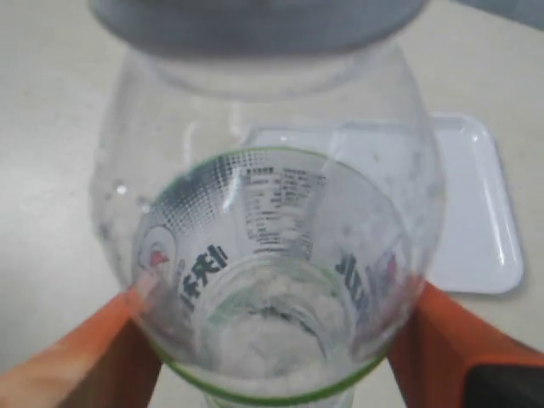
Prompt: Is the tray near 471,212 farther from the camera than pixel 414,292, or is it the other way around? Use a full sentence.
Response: Between the tray near 471,212 and pixel 414,292, the object deeper in the scene is the tray near 471,212.

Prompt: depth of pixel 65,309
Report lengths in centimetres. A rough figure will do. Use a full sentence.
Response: The estimated depth of pixel 65,309 from the camera is 37 centimetres.

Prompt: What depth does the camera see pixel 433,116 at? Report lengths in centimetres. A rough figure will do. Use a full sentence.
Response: From where the picture was taken, pixel 433,116 is about 48 centimetres away.

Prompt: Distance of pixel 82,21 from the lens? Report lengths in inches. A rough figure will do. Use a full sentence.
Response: In camera coordinates, pixel 82,21 has a depth of 23 inches.

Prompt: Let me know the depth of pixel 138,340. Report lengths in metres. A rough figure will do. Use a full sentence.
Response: The z-distance from the camera to pixel 138,340 is 0.09 metres.

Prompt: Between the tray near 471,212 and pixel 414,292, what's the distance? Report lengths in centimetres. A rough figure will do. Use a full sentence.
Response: The Euclidean distance from the tray near 471,212 to pixel 414,292 measures 36 centimetres.

